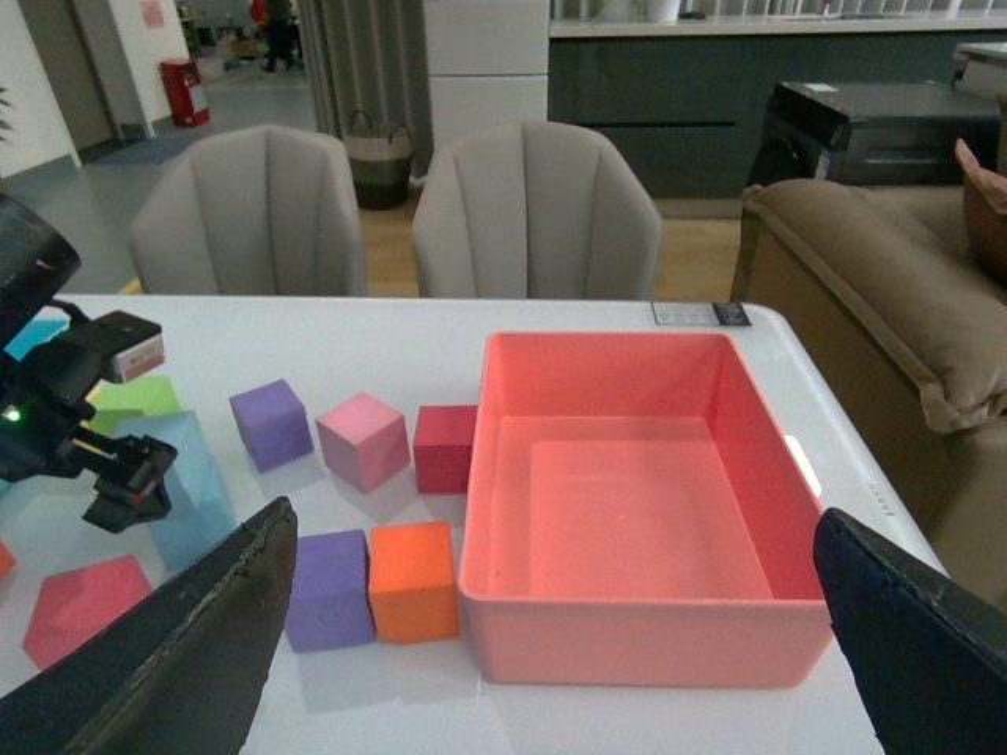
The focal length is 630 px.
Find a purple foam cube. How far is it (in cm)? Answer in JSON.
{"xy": [331, 614], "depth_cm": 43.2}
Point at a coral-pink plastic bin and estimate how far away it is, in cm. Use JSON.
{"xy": [645, 511], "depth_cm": 56.4}
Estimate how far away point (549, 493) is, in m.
0.587
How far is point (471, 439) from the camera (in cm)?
56.1
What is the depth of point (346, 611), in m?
0.434
